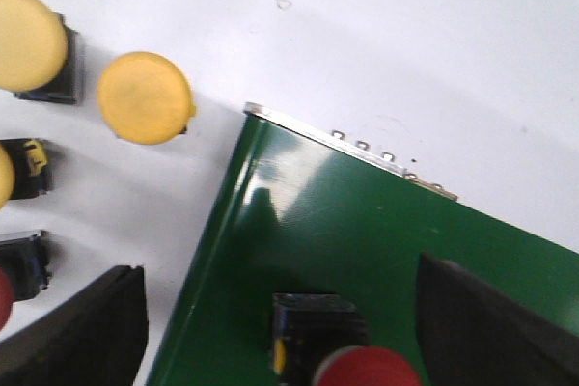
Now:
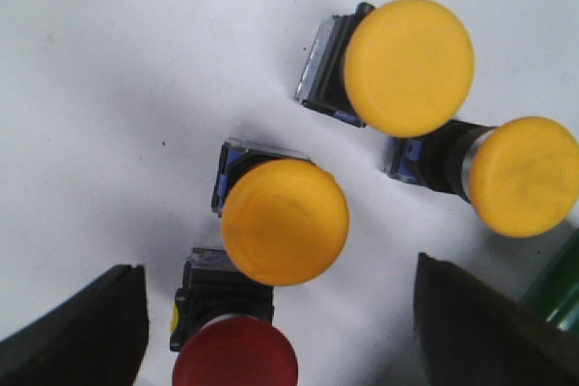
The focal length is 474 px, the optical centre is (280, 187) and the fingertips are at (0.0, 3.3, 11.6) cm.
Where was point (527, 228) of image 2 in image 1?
[153, 133]
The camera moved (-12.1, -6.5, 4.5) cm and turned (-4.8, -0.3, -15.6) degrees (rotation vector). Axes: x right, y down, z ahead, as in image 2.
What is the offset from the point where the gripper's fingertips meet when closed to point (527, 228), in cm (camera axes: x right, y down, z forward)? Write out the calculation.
In image 1: (153, 133)
Lens distortion: small
Corrected for the turn = (153, 133) rotated by (4.8, 0.3, 15.6) degrees = (179, 60)
Shift in x = 179 - 527 = -348 px
Pixels from centre = 179 - 280 = -101 px
Depth = (focal length × move right - pixels from centre × move ahead) / shift = (474 × (-12.1) - (-101) × 4.5) / (-348) = (-5735.4 - (-454.5)) / (-348) = -5280.9 / (-348) = 15.2 cm
Right of the camera = (x - centre x) × depth / focal length = (527 - 280) × 15.2 / 474 = 7.9 cm
Down from the camera = (y - centre y) × depth / focal length = (228 - 187) × 15.2 / 474 = 1.3 cm
From the fingertips = (right, down, depth) - fingertips = (7.9, 1.3, 15.2) - (0.0, 3.3, 11.6) = (7.9, -2.0, 3.6) cm
If I closed now, would that point be between the fingertips? no
